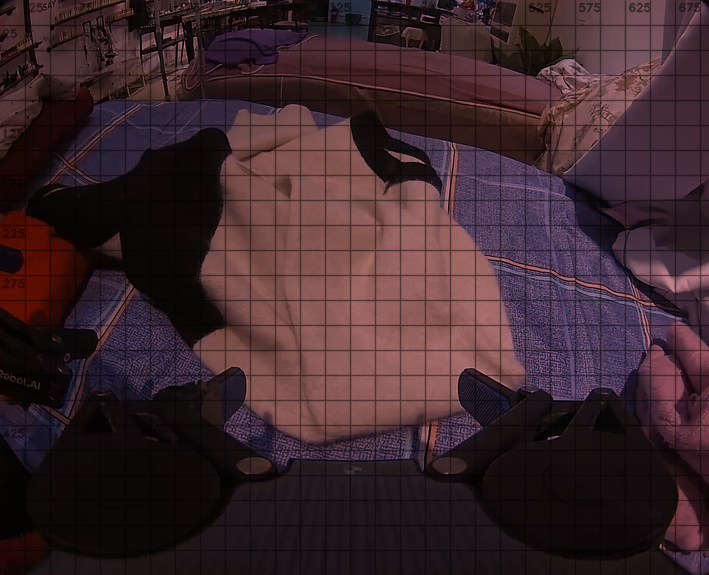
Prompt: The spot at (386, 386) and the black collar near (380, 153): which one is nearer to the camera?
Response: the spot at (386, 386)

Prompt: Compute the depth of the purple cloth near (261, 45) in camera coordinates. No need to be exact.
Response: 817 millimetres

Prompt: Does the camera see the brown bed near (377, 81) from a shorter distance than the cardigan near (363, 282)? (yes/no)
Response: no

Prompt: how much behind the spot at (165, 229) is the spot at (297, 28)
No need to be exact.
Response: 2574 millimetres

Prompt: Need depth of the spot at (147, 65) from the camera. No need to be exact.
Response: 2596 millimetres

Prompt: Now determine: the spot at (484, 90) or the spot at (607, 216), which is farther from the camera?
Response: the spot at (484, 90)

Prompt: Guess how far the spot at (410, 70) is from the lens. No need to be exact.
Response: 820 millimetres

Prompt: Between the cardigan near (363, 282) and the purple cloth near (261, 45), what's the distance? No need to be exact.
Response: 983 millimetres

